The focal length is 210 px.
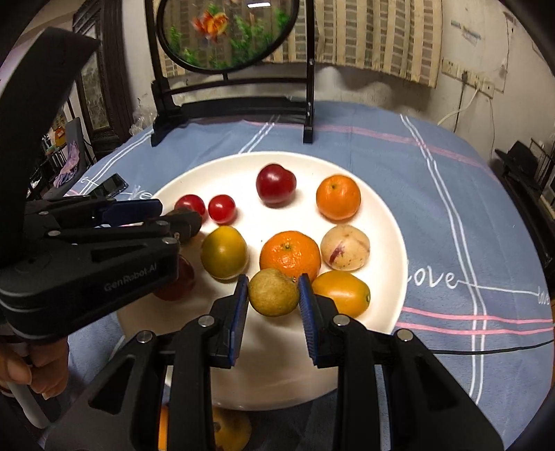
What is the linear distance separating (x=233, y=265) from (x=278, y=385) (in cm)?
9.0

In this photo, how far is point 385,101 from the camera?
2.547ft

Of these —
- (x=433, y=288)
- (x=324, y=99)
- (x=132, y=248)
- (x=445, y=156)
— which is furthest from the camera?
(x=324, y=99)

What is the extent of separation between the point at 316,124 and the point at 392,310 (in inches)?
14.74

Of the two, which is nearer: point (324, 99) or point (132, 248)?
point (132, 248)

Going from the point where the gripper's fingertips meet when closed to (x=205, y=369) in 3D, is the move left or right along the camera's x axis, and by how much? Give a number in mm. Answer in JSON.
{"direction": "left", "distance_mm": 22}

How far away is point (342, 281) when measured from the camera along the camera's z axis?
0.127 meters

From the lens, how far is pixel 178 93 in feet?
1.238

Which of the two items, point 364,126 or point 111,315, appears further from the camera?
point 364,126

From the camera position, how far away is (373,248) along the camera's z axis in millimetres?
172

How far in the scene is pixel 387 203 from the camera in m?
0.222

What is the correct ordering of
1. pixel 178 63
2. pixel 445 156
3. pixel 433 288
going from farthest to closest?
1. pixel 178 63
2. pixel 445 156
3. pixel 433 288

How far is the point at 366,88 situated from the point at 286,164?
87.1cm

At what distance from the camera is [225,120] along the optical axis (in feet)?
1.403

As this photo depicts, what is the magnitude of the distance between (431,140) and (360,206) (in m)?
0.310

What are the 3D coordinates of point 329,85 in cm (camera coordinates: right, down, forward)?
(25.5, -65.8, 81.9)

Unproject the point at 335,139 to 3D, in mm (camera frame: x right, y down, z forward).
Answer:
(104, -150, 337)

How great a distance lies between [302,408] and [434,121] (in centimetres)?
115.6

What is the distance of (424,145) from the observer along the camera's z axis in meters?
0.309

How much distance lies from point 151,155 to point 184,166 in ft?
0.440

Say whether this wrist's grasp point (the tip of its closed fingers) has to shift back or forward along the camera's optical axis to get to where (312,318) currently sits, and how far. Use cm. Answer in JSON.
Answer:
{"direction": "back", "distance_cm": 5.0}

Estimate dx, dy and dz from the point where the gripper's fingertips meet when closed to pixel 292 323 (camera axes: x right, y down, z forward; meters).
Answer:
(0.012, 0.034, 0.016)

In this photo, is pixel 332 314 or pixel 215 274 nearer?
pixel 332 314

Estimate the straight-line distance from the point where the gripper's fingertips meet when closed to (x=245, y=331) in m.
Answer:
0.048

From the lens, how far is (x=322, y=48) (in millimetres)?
670

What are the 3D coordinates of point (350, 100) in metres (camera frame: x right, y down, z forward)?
(0.363, -0.601, 0.846)

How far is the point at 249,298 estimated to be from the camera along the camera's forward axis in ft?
0.349
